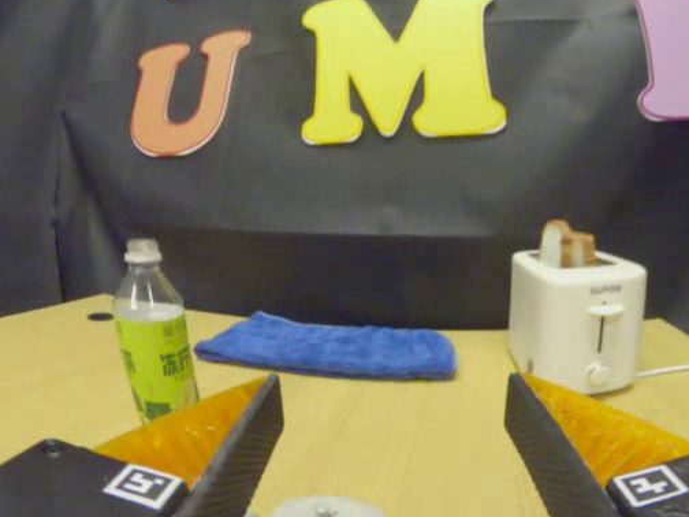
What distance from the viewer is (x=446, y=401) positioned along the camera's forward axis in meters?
0.468

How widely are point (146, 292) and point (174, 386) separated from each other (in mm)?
89

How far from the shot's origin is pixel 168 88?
85.7 cm

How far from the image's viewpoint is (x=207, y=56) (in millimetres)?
823

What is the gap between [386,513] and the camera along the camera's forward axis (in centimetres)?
27.6

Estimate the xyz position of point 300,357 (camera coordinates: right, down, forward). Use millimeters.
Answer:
(-61, 151, 571)

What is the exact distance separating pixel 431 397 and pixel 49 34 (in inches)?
52.32

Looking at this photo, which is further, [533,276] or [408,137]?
[408,137]

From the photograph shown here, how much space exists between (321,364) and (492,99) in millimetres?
514

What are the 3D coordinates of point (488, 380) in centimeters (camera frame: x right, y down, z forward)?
(17.4, 18.0, 50.9)

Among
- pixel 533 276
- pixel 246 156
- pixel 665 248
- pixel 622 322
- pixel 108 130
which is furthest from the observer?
pixel 108 130

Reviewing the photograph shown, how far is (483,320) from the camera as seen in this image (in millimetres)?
688

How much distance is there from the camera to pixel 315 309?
78.4 centimetres

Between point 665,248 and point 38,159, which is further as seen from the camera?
point 38,159

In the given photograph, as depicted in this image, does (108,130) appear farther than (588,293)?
Yes

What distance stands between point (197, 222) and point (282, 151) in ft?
0.783

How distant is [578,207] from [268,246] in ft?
1.745

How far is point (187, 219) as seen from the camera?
0.842 m

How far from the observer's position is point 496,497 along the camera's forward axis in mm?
281

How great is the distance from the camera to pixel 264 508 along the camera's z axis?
10.96 inches

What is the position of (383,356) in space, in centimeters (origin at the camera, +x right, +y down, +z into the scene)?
(4.9, 14.9, 57.0)

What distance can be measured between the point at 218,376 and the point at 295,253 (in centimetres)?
30.7

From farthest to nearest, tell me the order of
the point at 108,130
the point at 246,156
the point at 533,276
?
1. the point at 108,130
2. the point at 246,156
3. the point at 533,276
